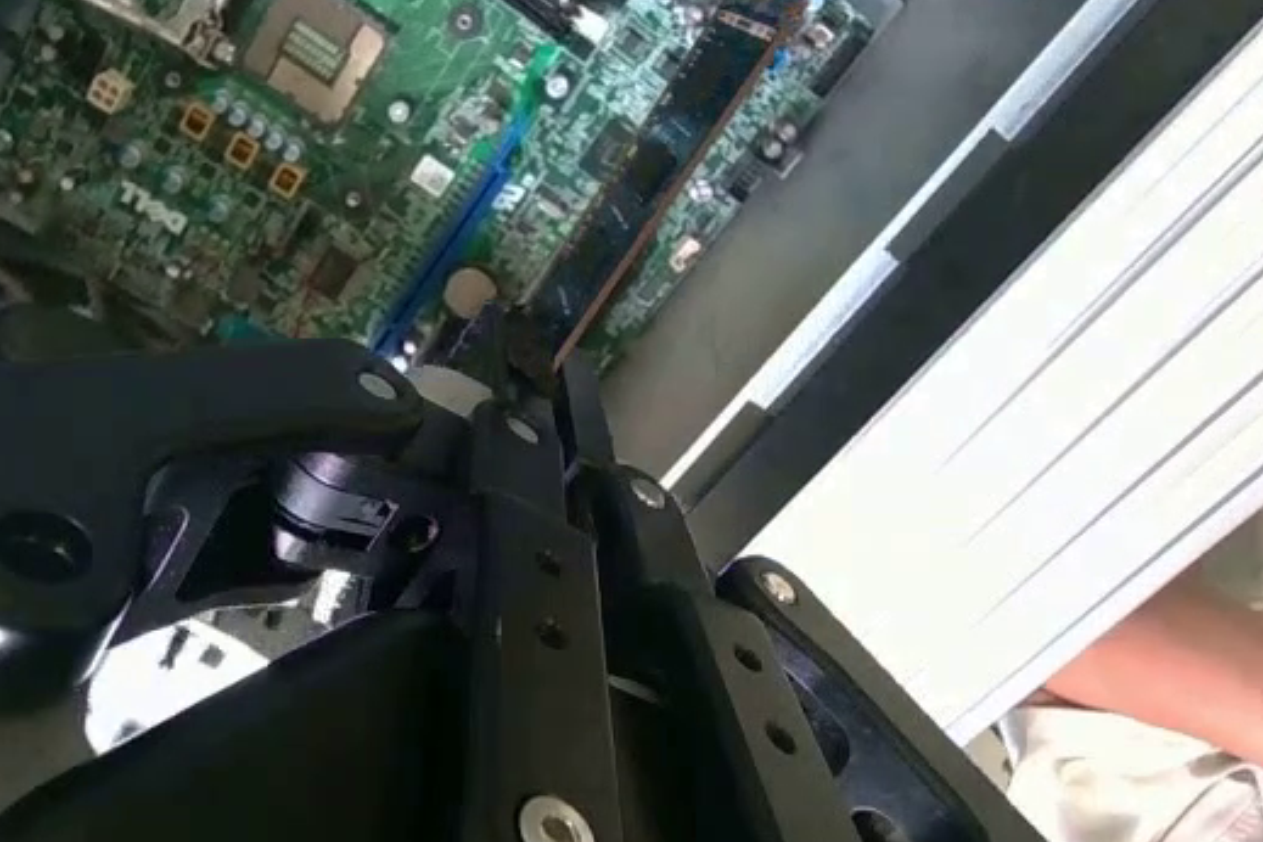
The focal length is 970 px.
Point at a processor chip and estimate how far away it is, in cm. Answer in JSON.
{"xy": [315, 52], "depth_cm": 33.6}
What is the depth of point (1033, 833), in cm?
8.9
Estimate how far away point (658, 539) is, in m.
0.117
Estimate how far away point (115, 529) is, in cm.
7.4
